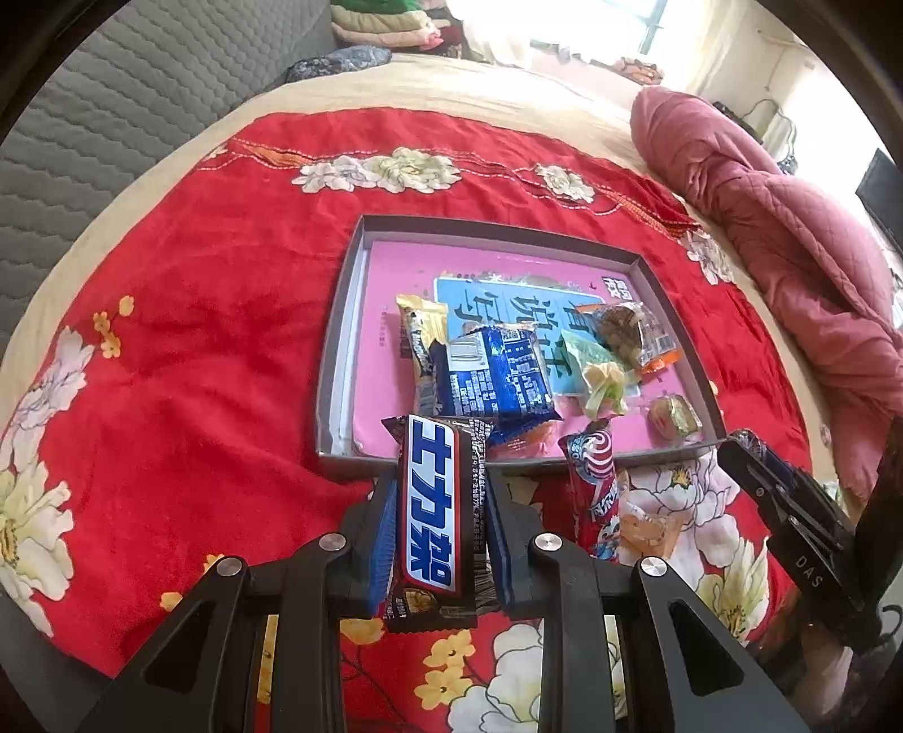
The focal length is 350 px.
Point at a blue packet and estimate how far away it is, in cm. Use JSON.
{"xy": [490, 372], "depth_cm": 18.0}
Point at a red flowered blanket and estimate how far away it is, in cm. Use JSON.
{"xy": [158, 444], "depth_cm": 16.7}
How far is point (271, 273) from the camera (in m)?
0.253
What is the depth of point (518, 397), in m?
0.173
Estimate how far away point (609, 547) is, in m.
0.174
